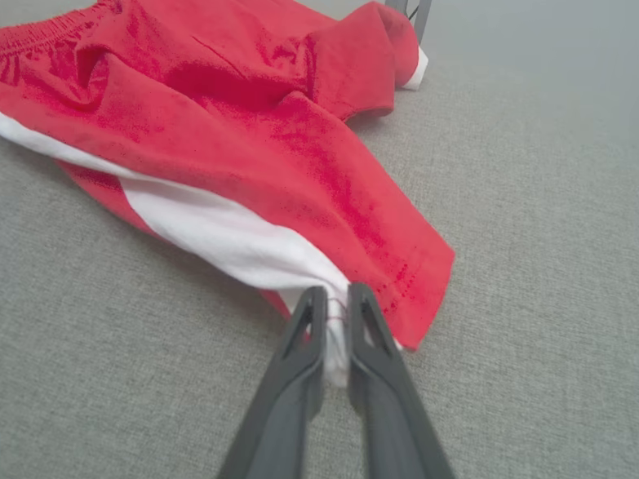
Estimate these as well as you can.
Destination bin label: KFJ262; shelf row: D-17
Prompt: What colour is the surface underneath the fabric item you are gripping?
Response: Grey

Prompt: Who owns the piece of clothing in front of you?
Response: I can't tell from the picture who owns it.

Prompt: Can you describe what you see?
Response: My two gripper fingers are pinching the edge of a red garment with a white stripe, which lies crumpled on a grey fabric-like surface.

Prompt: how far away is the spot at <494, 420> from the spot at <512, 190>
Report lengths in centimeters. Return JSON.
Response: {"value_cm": 14.1}

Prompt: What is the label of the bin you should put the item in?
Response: KFJ262

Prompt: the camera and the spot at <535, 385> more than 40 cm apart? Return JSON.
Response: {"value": false}

